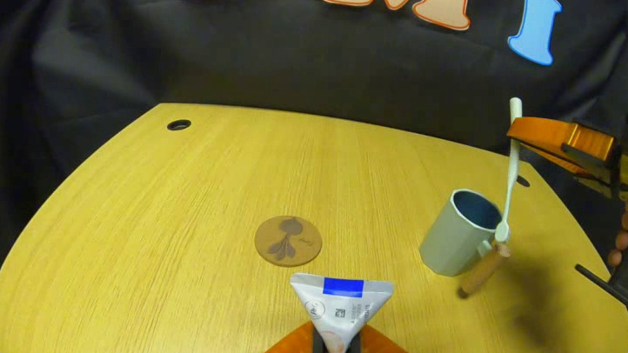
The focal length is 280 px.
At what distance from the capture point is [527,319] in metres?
0.25

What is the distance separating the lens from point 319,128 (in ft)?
2.11

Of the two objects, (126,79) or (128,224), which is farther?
(126,79)

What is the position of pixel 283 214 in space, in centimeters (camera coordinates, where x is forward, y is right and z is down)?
(38.6, -4.4, 6.0)

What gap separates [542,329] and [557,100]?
0.73 meters

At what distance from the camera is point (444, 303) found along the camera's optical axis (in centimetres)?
27.9

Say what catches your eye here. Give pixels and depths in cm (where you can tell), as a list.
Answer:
- toothbrush (514, 169)
- desk (133, 260): 28.0 cm
- cup (459, 232): 27.8 cm
- toothpaste (340, 309): 11.7 cm

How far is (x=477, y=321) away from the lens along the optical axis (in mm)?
254

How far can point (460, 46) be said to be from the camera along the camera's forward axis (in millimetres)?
533

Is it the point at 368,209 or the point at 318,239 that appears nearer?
the point at 318,239

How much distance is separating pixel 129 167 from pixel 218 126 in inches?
9.07

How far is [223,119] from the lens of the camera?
63.1 centimetres

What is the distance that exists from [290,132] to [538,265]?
0.58m

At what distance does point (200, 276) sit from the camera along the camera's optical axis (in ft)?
0.92

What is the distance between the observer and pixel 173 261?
11.48 inches

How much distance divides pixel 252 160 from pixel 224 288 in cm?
28.2

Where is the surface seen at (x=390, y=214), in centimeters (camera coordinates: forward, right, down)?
(41.5, 11.8, 6.5)

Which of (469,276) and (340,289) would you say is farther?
(469,276)
